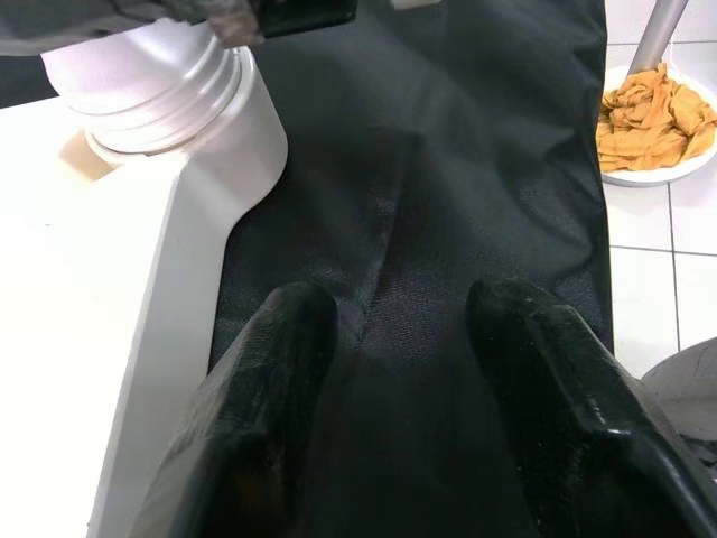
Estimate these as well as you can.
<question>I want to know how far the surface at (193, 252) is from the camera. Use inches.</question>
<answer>4.6 in</answer>
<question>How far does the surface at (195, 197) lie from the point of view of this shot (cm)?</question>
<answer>11.8 cm</answer>
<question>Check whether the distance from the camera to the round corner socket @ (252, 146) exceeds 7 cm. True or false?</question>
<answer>true</answer>
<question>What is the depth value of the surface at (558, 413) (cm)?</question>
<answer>6.2 cm</answer>
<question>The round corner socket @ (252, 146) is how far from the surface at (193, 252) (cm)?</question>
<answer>3.4 cm</answer>
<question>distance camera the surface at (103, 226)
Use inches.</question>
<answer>4.4 in</answer>
